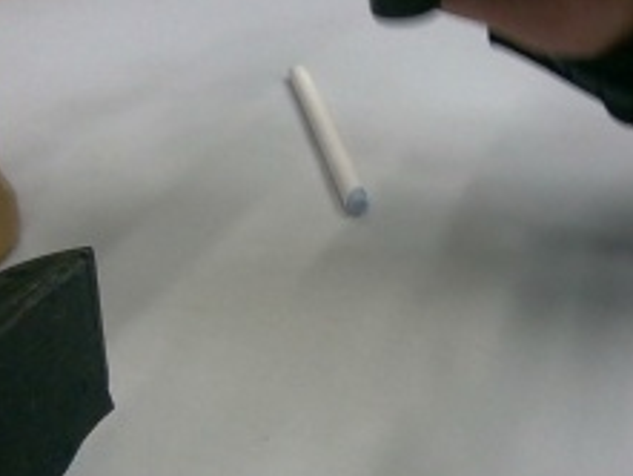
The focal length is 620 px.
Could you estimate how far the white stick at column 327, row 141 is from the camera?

13.5 in

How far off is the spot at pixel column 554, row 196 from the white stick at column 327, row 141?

5.2 in

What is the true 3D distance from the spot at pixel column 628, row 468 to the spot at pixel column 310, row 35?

14.5 in

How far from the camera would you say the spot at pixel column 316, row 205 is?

12.5 in

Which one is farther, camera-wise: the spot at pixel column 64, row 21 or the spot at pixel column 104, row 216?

the spot at pixel column 64, row 21

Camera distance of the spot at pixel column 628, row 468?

8.7 in

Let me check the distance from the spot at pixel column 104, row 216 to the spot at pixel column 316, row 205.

4.0 in

